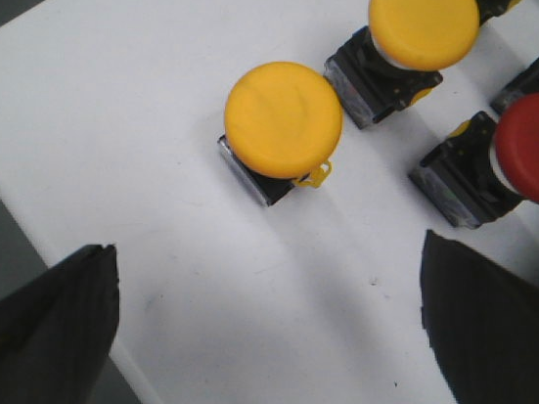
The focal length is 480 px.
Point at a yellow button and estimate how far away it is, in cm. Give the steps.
Pixel: (284, 111)
Edge pixels: (225, 120), (341, 120)
Size in pixels = 341 - 225 = 116 px
Physical size ~ 3.7 cm
Distance from the camera = focal length * physical size / size in pixels = 480 * 3.7 / 116 = 15.3 cm
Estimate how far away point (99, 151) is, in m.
0.22
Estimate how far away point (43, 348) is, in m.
0.08
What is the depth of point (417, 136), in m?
0.23
